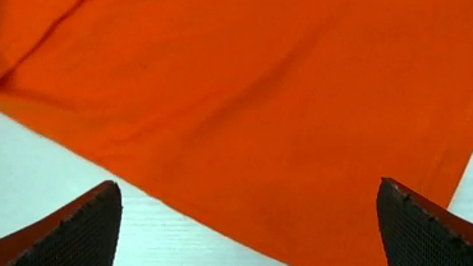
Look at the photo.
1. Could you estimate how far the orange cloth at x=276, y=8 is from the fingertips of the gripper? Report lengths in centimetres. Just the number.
17.6
